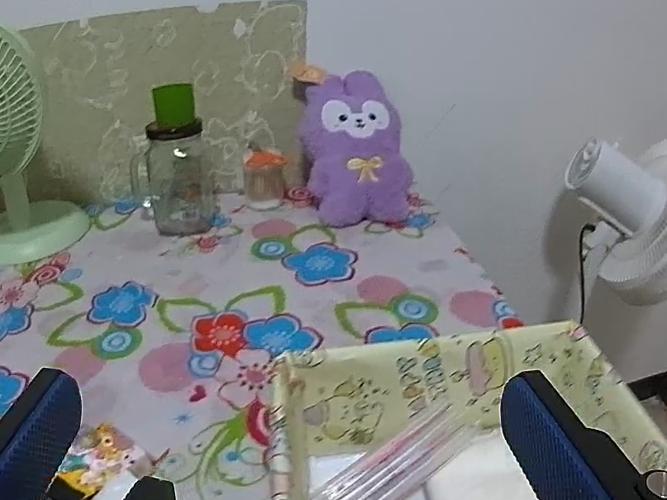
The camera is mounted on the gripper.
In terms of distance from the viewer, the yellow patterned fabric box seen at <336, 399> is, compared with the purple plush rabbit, closer.
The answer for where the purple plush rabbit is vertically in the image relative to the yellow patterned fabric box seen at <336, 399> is up.
